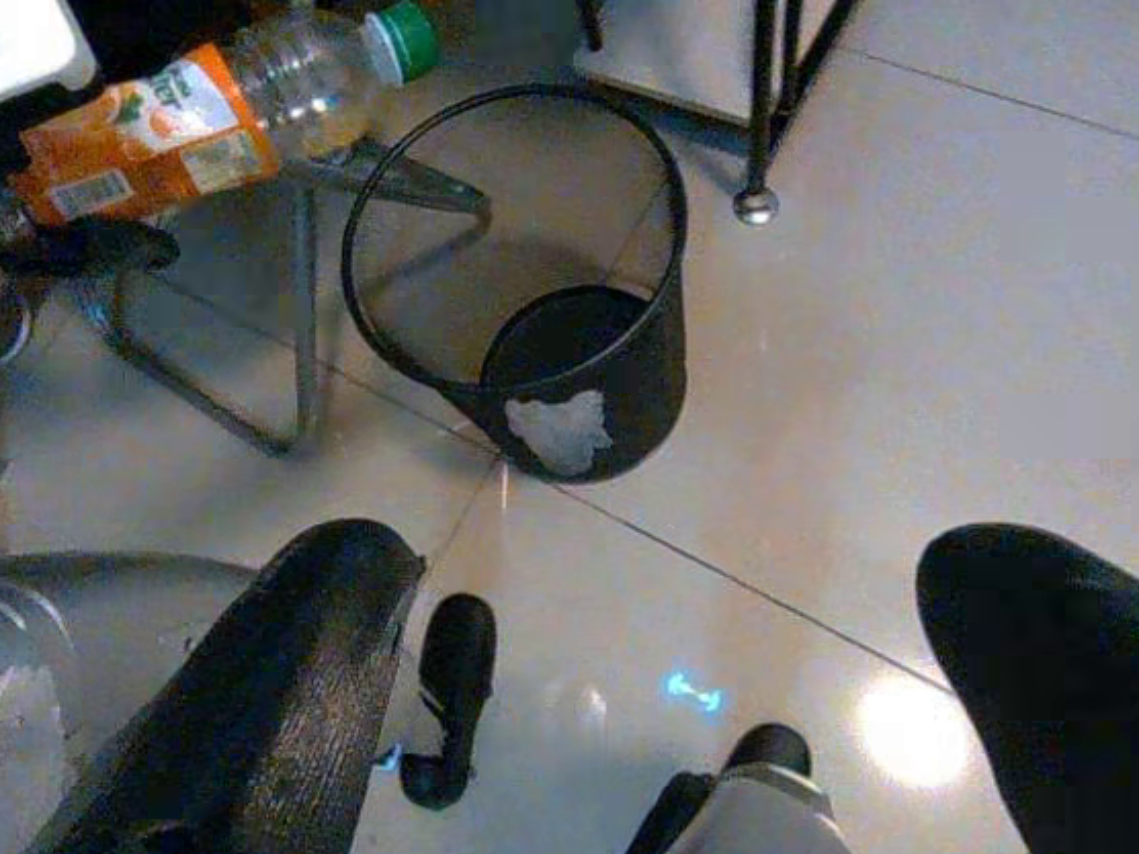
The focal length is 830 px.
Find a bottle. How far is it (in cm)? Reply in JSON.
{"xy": [293, 87], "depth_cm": 34.2}
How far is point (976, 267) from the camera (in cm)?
73.9
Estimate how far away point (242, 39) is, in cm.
33.8
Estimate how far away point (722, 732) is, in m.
0.685
